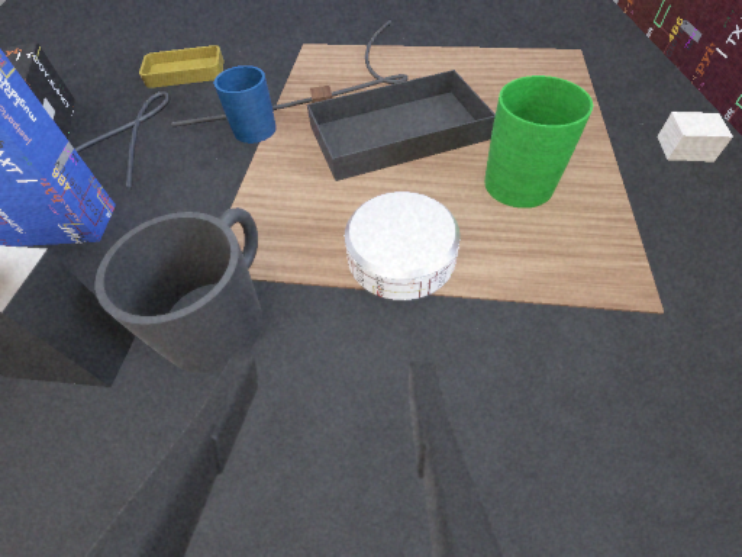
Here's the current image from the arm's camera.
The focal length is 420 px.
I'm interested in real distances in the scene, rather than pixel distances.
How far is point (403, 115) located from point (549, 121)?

Approx. 15 cm

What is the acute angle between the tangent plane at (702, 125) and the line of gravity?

Approx. 90°

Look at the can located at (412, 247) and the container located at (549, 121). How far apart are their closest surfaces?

Approx. 6 cm

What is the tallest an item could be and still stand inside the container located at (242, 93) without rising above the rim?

Approx. 5 cm

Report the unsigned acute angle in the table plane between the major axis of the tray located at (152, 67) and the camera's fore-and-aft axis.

Approx. 85°

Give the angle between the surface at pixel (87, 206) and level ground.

Approx. 90°

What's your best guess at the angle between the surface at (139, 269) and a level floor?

Approx. 87°

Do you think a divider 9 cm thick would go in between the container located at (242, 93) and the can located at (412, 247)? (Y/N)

Y

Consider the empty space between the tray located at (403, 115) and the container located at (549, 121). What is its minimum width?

Approx. 3 cm

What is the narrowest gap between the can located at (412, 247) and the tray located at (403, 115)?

Approx. 6 cm

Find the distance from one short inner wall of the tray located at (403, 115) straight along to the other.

Approx. 16 cm

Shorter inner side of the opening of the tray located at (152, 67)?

Approx. 5 cm

